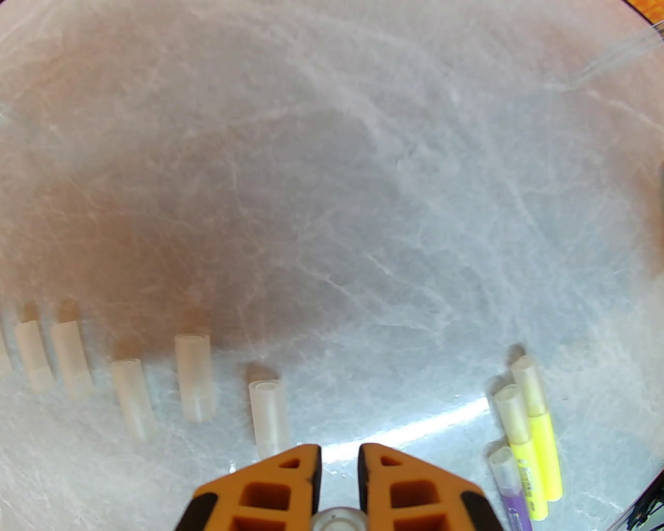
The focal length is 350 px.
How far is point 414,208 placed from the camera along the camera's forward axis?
15.5 cm

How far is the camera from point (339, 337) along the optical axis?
151mm

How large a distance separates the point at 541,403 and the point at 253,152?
0.651 ft

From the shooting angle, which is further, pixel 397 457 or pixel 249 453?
pixel 249 453

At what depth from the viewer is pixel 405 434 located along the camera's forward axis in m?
0.158

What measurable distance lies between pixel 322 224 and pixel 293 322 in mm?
43

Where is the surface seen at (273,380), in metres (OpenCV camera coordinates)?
(-0.025, 0.044, 0.147)

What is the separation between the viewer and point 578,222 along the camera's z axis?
0.173m

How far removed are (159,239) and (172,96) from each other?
0.070 meters

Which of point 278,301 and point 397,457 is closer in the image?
point 397,457

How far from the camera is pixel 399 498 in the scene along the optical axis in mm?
69

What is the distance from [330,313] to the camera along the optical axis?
0.493 feet

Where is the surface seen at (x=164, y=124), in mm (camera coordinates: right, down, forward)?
(-77, -72, 135)

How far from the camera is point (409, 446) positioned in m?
0.159

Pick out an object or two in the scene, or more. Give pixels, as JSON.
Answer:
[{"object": "held cap", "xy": [336, 520]}]

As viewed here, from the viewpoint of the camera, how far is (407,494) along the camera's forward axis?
0.070 meters

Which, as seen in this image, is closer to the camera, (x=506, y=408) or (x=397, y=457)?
(x=397, y=457)

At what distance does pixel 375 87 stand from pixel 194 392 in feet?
0.532
